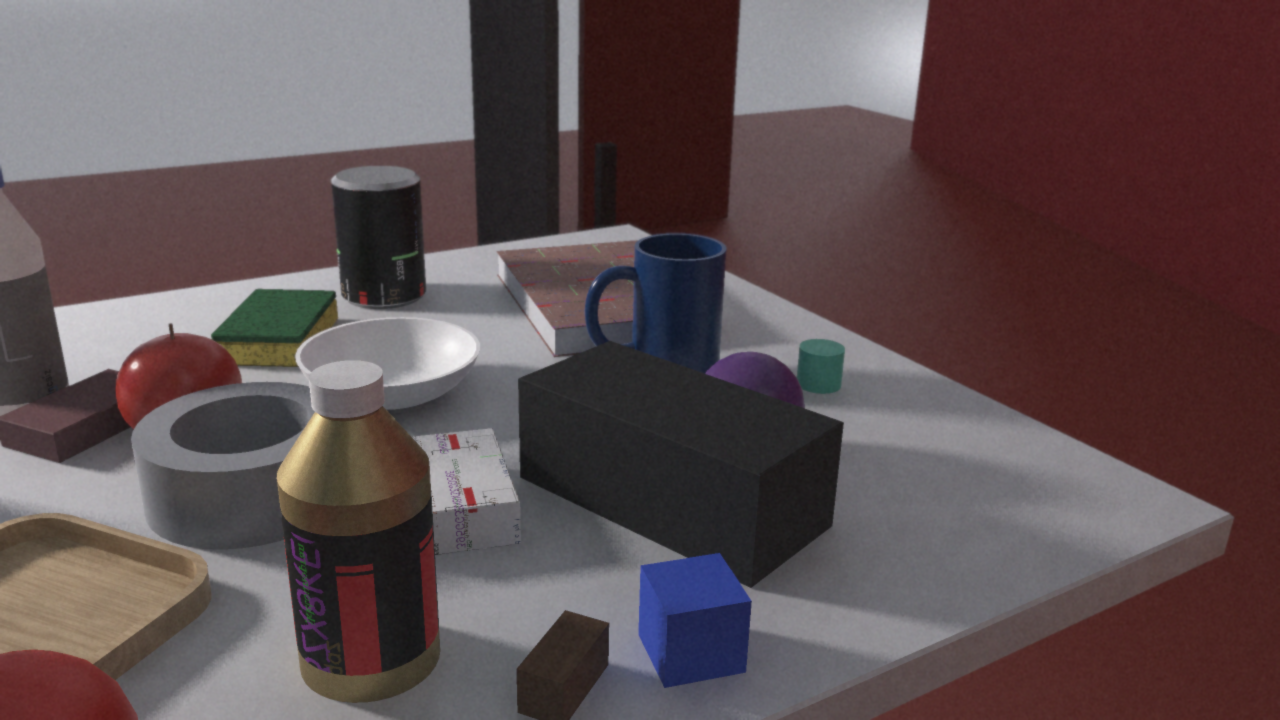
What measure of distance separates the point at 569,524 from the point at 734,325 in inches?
13.58

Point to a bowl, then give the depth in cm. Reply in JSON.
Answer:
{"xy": [398, 355], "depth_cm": 81.4}

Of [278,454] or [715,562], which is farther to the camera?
[278,454]

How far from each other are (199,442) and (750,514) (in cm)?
33.6

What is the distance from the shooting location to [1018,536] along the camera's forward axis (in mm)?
620

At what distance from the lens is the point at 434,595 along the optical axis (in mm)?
492

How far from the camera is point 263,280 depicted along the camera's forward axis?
993 mm

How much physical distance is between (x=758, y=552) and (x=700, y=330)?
0.243m

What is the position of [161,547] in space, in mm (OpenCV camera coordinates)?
(-248, 97, 559)

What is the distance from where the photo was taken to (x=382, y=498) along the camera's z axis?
1.458 ft

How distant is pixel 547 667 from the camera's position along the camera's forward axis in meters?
0.467

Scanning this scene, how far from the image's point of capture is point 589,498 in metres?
0.629

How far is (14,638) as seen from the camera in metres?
0.508

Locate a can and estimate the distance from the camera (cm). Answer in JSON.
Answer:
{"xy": [379, 236], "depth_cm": 90.3}

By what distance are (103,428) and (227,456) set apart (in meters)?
0.165

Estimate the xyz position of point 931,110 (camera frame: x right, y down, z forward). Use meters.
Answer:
(1.429, -1.223, 5.285)

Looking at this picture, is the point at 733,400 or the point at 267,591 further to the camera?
the point at 733,400

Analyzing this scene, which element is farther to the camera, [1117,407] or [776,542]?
[1117,407]

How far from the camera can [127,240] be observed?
12.367ft
